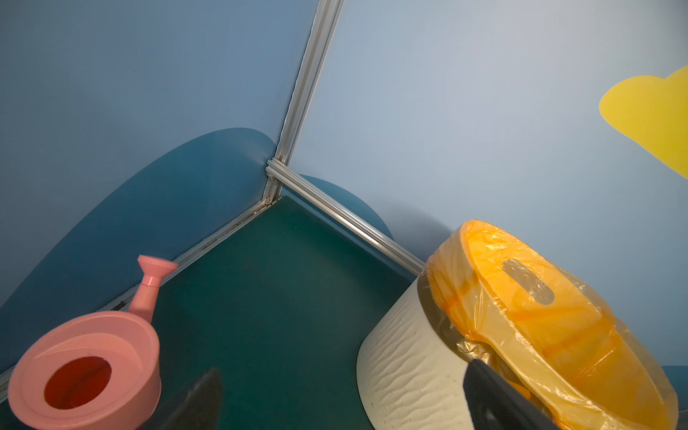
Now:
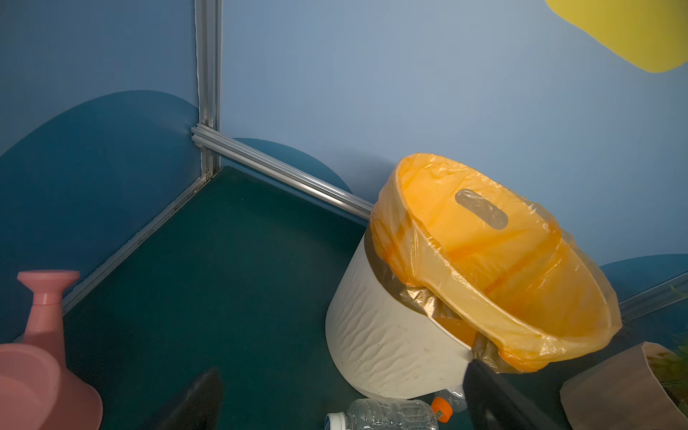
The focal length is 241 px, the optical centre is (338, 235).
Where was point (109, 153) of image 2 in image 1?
[210, 172]
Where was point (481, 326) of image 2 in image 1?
[538, 391]
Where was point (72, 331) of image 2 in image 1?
hidden
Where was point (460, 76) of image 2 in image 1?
[515, 157]
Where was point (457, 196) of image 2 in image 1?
[505, 263]
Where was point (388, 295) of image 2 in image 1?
[441, 343]
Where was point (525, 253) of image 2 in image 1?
[573, 332]
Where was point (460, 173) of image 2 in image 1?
[511, 243]
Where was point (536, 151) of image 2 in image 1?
[584, 235]
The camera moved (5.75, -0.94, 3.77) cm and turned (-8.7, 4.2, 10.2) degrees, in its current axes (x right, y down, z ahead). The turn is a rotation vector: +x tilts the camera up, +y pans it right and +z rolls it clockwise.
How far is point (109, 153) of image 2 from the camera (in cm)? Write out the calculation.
Same point in image 1: (210, 172)
Lens distortion: small
Without the rotation = (210, 172) rotated by (8.7, -4.2, -10.2) degrees = (166, 155)
Parallax in x = 166 - 109 = 57 px
Pixels from centre = 166 - 338 = -172 px
Depth = (focal length * move right - pixels from centre * move ahead) / parallax = (241 * 5.75 - (-172) * 3.77) / 57 = (1385.75 - (-648.44)) / 57 = 2034.19 / 57 = 35.7 cm
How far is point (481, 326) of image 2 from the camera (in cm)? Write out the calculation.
Same point in image 1: (538, 391)
Lens distortion: small, but non-square pixels can throw off triangulation
Depth ~ 19.7 cm
